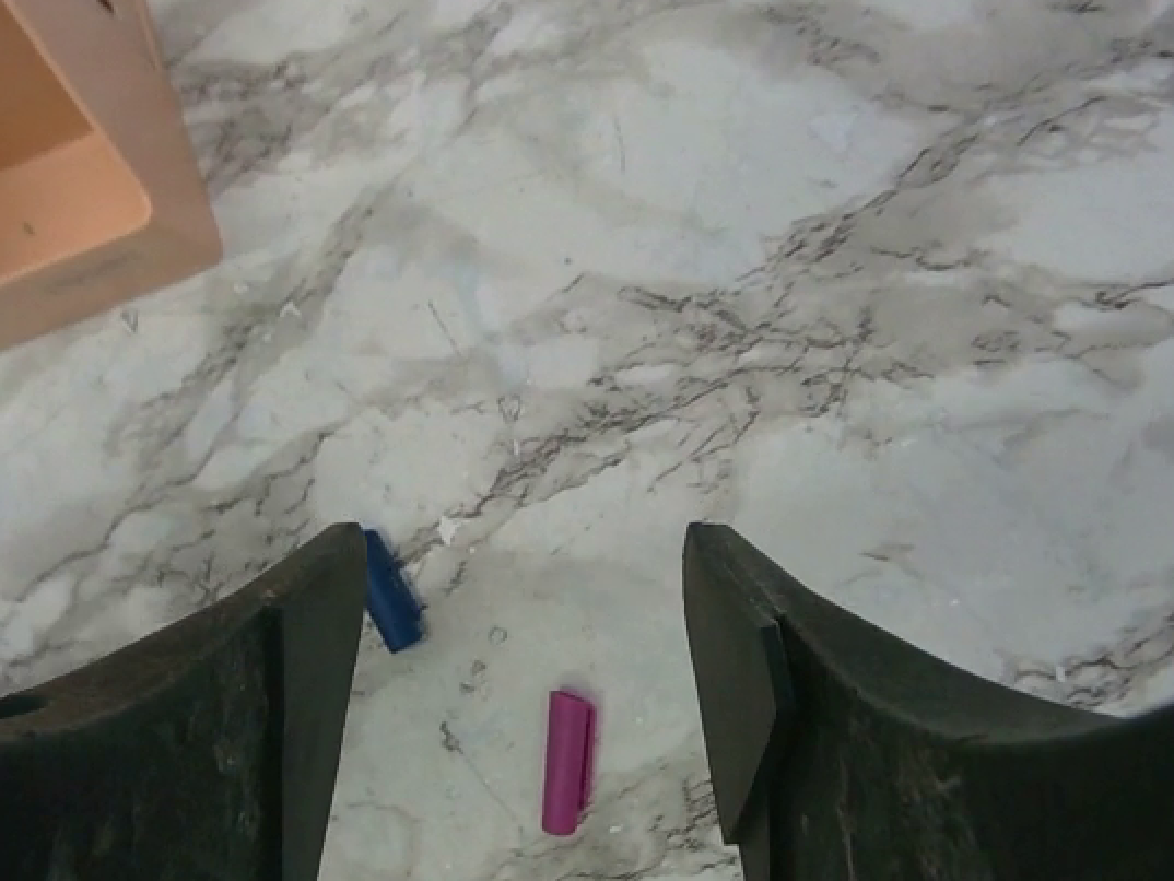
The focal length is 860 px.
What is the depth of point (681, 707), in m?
0.264
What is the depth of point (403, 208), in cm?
28.6
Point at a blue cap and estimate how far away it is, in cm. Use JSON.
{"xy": [392, 604], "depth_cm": 26.8}
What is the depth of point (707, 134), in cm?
27.8
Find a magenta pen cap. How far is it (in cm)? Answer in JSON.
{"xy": [571, 713], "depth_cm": 26.0}
